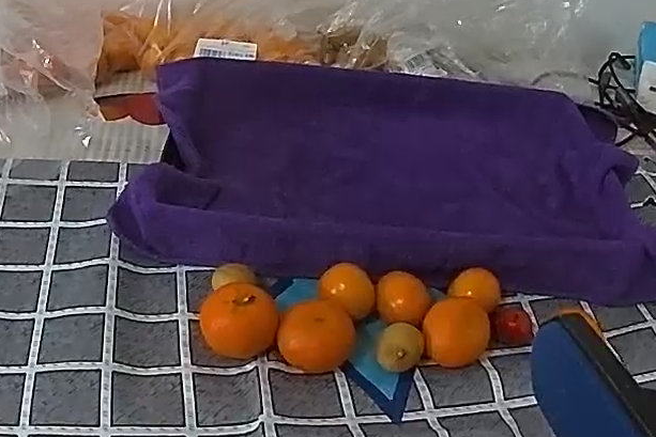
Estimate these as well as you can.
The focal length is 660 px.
Q1. Before the grasp: does one of the fruits fit within a 0.018 meters grip aperture? (yes/no)
A1. no

